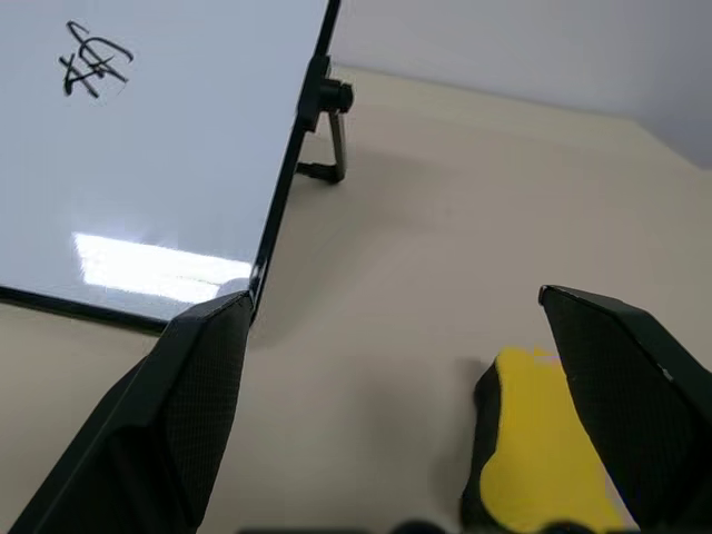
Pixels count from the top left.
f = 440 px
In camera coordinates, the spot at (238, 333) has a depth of 9.5 cm.
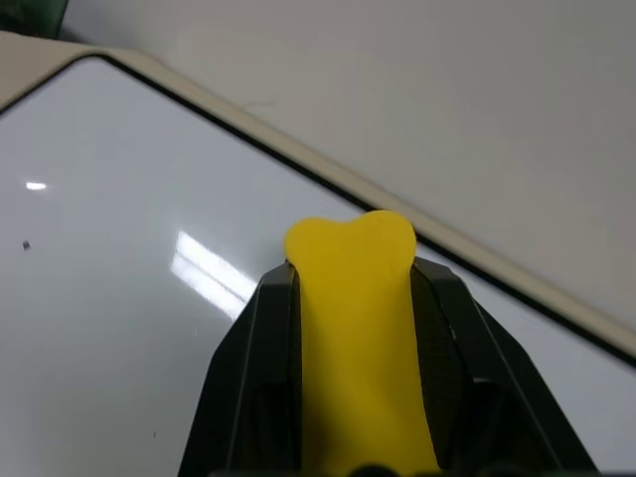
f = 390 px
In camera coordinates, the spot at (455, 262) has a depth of 13.3 cm.
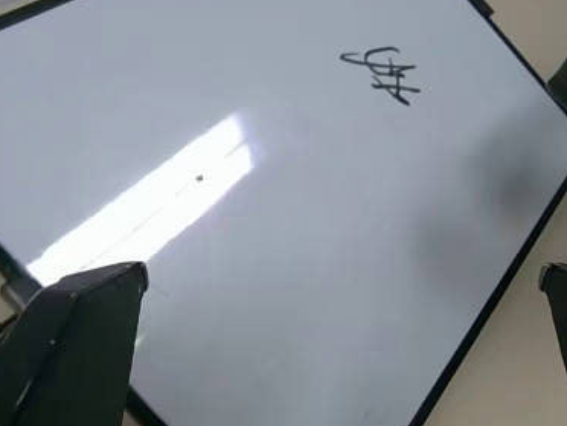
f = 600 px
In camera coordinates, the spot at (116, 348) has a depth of 8.9 cm.
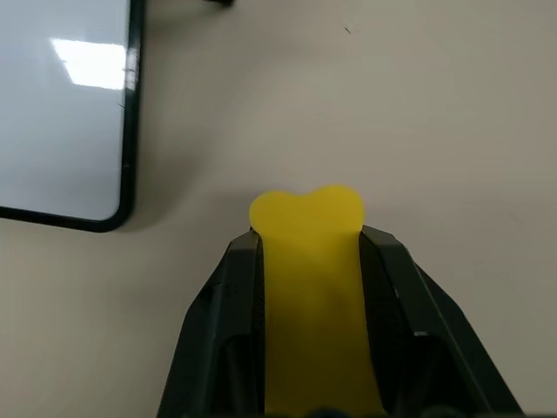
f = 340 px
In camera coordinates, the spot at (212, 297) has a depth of 6.8 cm.
